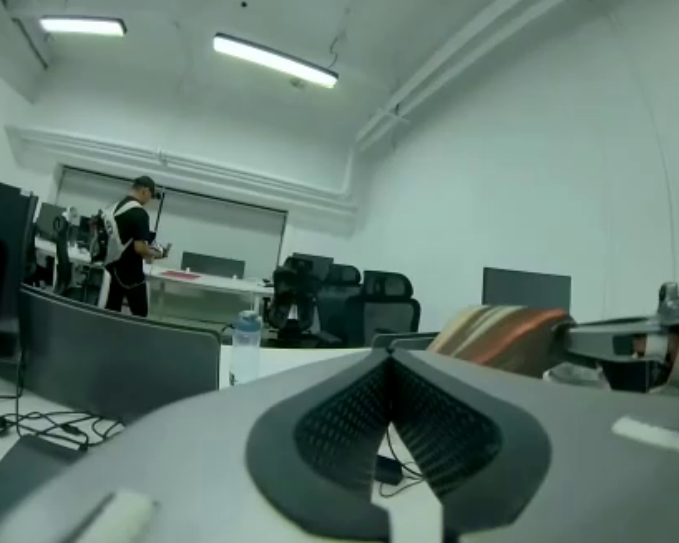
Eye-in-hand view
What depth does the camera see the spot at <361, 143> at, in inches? The camera is 123.5 in from the spot at <361, 143>.
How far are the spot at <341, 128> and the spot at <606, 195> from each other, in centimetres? It's about 343.3 cm.
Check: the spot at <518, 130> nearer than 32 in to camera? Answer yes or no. no
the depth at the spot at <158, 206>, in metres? 3.143 m from the camera.
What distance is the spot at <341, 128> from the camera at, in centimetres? Roughly 336.3 cm.
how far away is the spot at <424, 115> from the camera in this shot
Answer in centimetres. It's 231.6 cm away.
